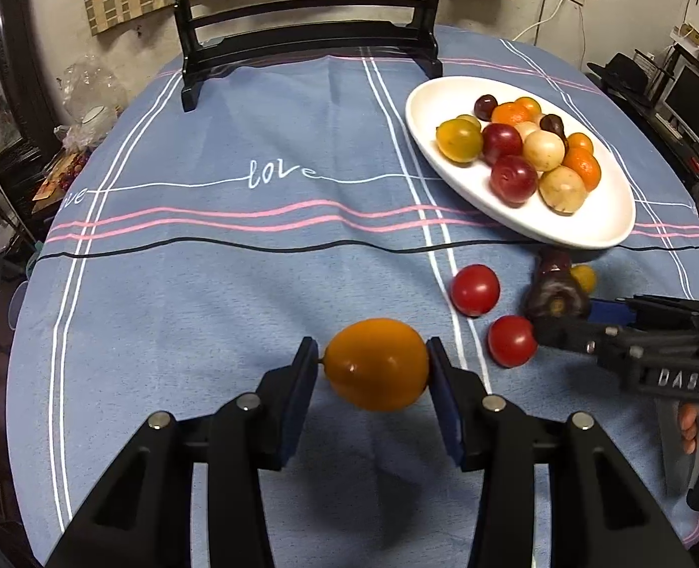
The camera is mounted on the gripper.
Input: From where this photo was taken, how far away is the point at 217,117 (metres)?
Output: 0.288 meters from the camera.
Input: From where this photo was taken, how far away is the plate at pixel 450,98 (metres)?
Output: 0.280 meters from the camera.
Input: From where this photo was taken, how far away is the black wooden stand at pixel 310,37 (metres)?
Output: 0.326 meters from the camera.
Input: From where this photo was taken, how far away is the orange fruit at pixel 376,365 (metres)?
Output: 0.102 meters from the camera.
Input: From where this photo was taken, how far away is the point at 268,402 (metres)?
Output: 0.084 meters from the camera.
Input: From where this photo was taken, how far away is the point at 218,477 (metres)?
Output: 0.053 meters from the camera.
